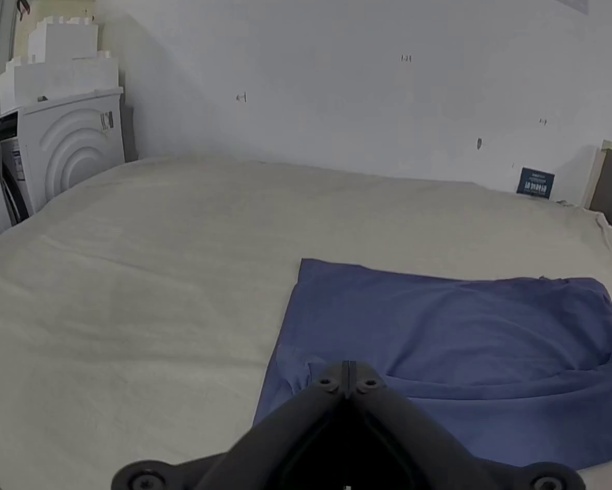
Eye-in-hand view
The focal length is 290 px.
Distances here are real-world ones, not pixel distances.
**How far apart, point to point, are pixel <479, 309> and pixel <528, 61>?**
Approximately 105.8 cm

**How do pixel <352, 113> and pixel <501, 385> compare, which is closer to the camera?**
Pixel <501, 385>

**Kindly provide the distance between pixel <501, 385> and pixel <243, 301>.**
Approximately 36.8 cm

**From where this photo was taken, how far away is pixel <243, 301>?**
Approximately 42.3 cm

